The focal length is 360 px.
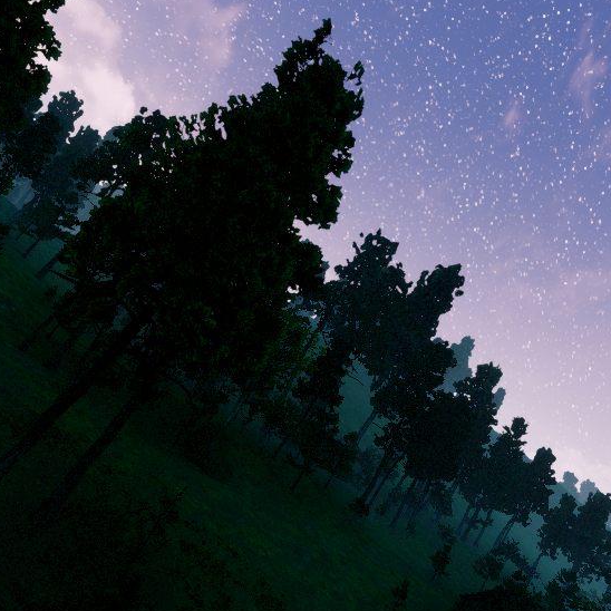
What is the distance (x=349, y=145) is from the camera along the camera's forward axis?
26429 millimetres

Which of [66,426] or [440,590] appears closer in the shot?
[66,426]

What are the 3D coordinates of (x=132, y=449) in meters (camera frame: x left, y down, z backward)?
(19.27, 15.92, -39.15)

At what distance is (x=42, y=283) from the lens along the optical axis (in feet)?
225

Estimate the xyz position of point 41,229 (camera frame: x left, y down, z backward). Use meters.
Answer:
(51.37, -14.94, -66.87)

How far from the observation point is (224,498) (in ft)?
138

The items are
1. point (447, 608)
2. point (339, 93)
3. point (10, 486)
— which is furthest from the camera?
point (447, 608)

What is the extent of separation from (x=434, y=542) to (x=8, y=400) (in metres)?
86.0

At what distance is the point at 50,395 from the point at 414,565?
6496cm

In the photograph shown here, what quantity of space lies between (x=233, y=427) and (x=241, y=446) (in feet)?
25.0

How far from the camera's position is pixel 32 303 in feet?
183

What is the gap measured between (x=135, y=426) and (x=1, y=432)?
66.7 feet

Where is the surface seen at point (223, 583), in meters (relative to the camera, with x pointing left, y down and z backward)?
(6.39, 21.41, -27.87)

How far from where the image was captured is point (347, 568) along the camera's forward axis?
47028 millimetres

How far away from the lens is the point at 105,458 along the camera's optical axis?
33.6 meters

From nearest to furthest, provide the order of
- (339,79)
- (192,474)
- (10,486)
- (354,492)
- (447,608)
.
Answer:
(339,79)
(10,486)
(192,474)
(447,608)
(354,492)

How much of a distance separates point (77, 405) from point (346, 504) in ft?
166

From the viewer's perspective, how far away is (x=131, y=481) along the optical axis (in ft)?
107

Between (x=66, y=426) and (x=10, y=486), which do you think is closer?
(x=10, y=486)

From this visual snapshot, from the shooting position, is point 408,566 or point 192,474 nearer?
point 192,474

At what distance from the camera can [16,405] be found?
96.5ft

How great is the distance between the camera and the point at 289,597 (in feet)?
106

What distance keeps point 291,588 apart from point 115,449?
21.9 m
